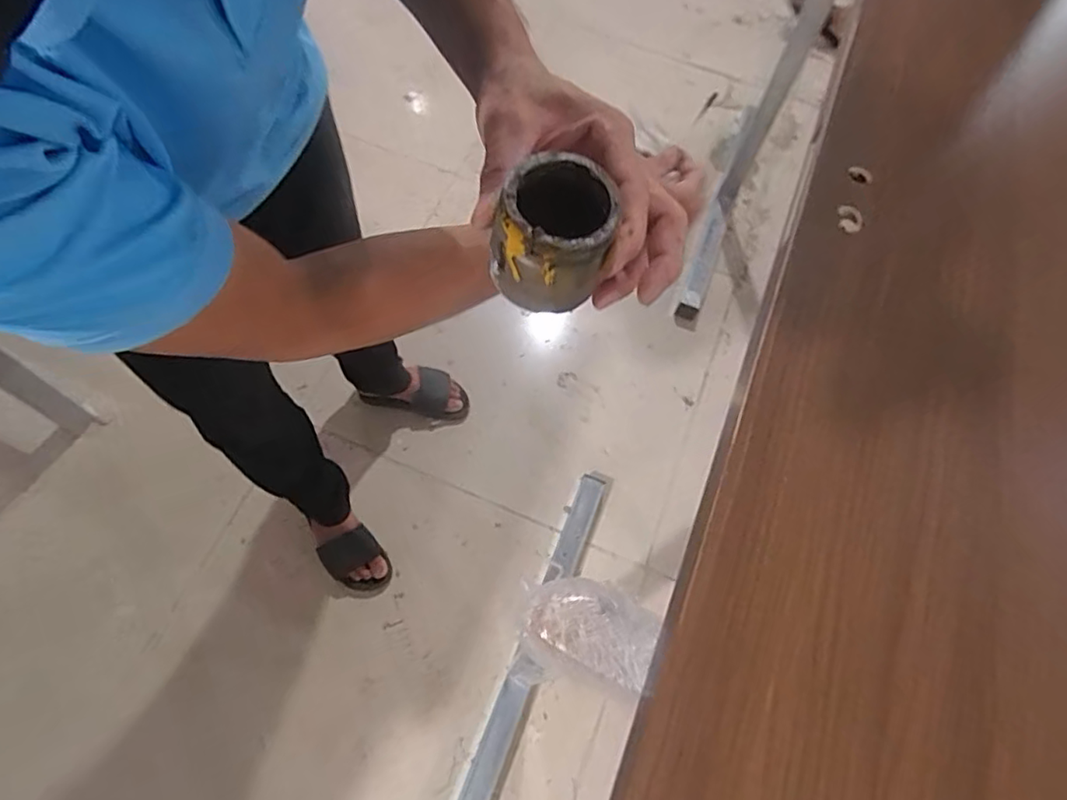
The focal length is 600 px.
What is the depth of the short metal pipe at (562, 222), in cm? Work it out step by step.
Endpoints: (554, 151), (554, 314)
Actual size ≈ 7.6 cm
Apparent size = 314 - 151 = 163 px
Distance from the camera = focal length * actual size / apparent size = 600 * 7.6 / 163 = 28.0 cm
